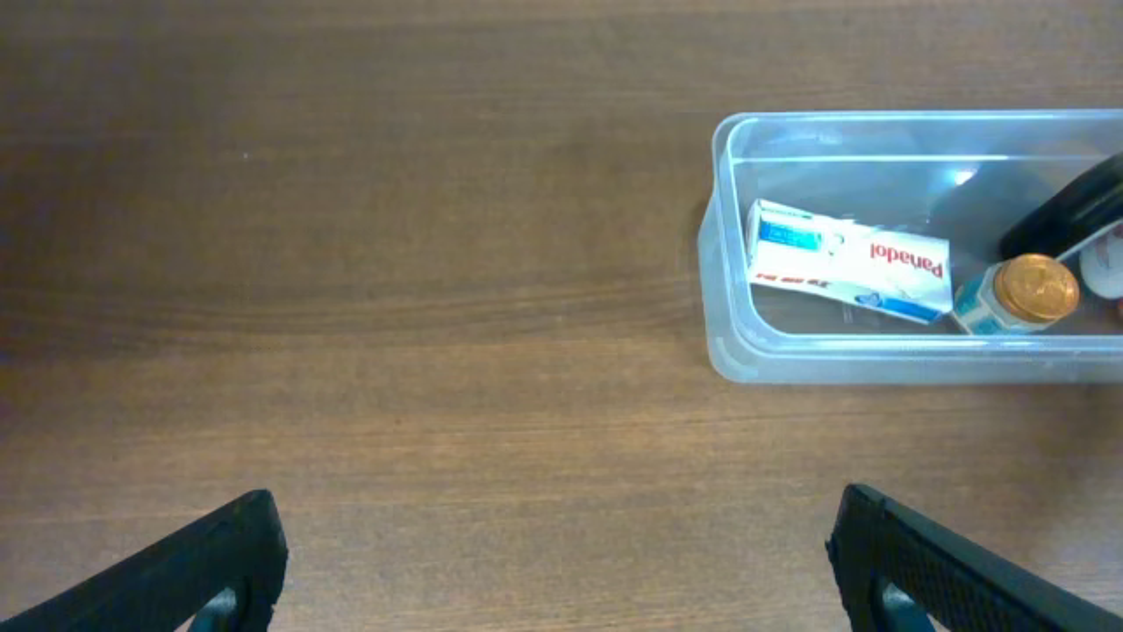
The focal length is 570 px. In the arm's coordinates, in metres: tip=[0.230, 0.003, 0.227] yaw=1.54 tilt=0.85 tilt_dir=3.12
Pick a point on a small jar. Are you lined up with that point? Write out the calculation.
Small jar: pixel (1011, 301)
Going straight down, the gripper lands at: (562, 542)
Gap right in the picture ~ 0.250 m
Gap up in the picture ~ 0.126 m
Picture right, in the arm's axes = (cos(yaw), sin(yaw)) = (cos(1.54), sin(1.54)) = (0.031, 1.000)
Picture up, in the arm's axes = (-sin(yaw), cos(yaw)) = (-1.000, 0.031)
Move = gap right * picture right + gap up * picture up = 0.250 * (0.031, 1.000) + 0.126 * (-1.000, 0.031) = (-0.118, 0.254) m
Goal = tip + move = (0.230, 0.003) + (-0.118, 0.254) = (0.112, 0.257) m
Length of the move = sqrt((-0.118)**2 + 0.254**2) = 0.280 m
Lined up (within 0.02 m)? 0.280 >= 0.02, so no
